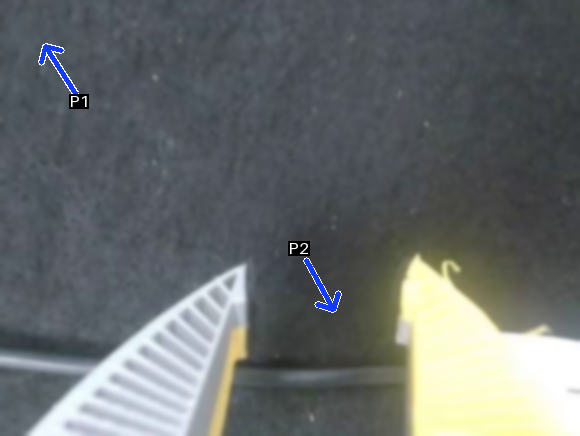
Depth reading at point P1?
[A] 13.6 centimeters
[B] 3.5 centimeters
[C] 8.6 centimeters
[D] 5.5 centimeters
A
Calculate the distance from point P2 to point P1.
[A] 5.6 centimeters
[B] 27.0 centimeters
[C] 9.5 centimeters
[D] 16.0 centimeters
C
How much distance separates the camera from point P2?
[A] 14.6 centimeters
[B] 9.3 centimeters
A
